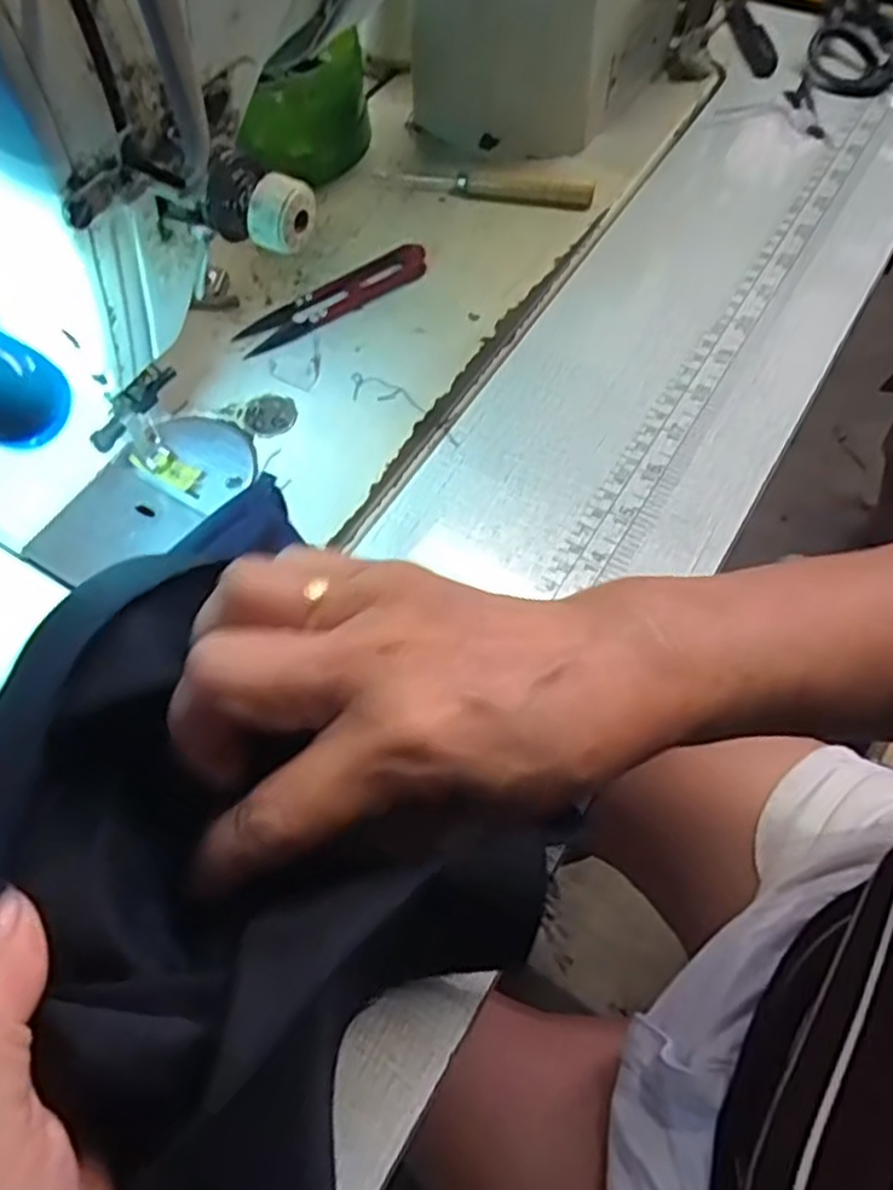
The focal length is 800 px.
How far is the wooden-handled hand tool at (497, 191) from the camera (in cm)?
42.6
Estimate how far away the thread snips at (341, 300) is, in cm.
38.9
